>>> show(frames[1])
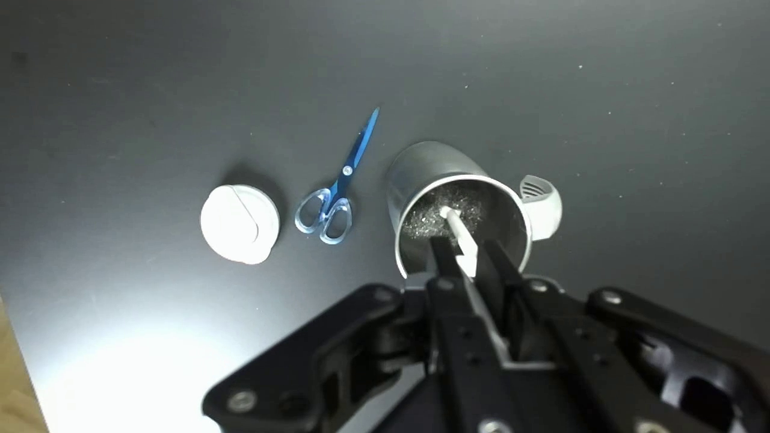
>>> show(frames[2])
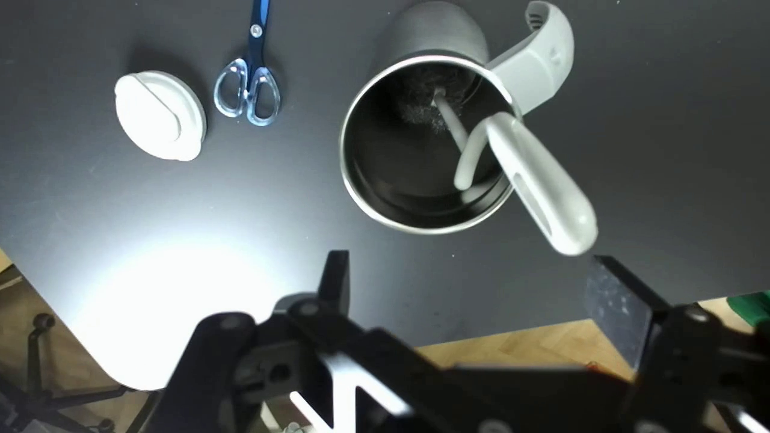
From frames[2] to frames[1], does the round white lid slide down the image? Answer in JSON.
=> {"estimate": "yes"}
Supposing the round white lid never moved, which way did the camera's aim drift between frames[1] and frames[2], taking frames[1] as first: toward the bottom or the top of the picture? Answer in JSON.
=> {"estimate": "the bottom"}
